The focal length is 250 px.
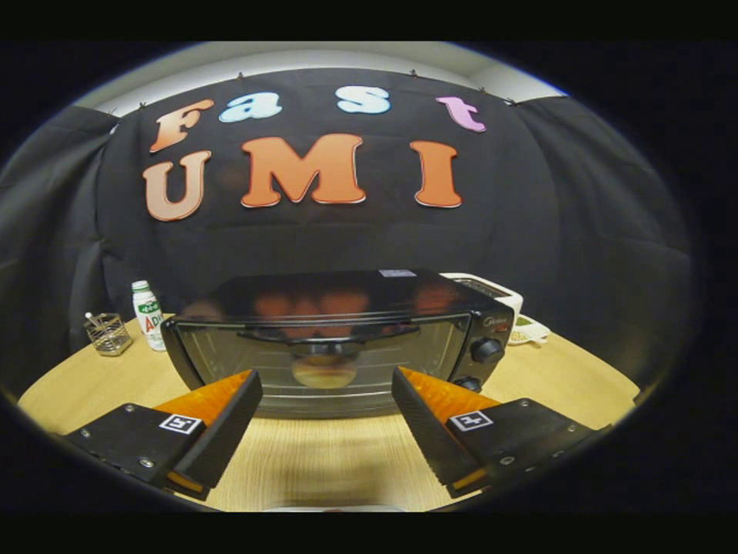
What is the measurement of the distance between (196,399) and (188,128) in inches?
42.65

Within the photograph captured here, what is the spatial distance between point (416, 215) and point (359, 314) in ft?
2.244

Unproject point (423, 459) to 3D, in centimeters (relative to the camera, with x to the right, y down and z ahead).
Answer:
(7.7, 23.6, 20.7)

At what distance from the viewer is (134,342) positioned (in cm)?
41.4

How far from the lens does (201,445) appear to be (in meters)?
0.053

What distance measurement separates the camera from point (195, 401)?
8.4 cm

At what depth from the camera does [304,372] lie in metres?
0.227

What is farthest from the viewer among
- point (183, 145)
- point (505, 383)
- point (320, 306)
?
point (183, 145)

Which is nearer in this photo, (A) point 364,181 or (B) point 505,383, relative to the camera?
(B) point 505,383

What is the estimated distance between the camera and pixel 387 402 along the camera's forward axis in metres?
0.268

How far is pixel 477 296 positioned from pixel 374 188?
24.76 inches

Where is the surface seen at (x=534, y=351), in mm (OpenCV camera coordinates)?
(383, 179, 448)

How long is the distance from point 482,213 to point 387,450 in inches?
35.09

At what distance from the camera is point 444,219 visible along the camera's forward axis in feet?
2.754

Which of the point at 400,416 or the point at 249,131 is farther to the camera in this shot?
the point at 249,131

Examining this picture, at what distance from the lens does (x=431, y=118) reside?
739 millimetres

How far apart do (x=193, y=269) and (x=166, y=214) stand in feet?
0.928

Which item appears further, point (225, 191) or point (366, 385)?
point (225, 191)

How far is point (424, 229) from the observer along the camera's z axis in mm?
840

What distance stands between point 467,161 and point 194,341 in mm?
994

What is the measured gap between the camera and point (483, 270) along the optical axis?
901 mm

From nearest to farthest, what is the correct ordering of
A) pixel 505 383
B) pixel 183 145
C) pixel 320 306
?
1. pixel 320 306
2. pixel 505 383
3. pixel 183 145

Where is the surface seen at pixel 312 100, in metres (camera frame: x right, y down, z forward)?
(-0.161, -0.737, 0.667)
